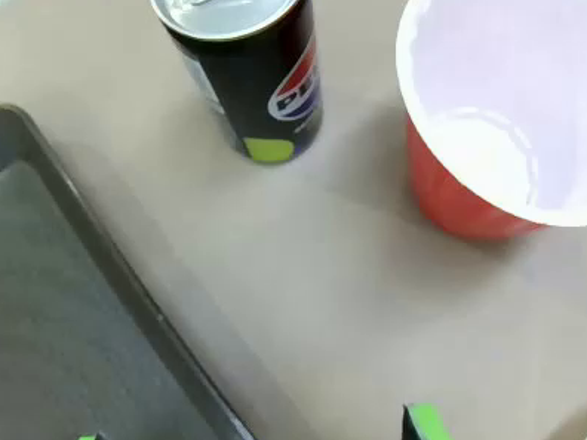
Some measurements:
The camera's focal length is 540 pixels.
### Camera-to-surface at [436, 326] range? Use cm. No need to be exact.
24

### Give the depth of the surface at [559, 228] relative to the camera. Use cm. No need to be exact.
24

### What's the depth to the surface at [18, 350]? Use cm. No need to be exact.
24

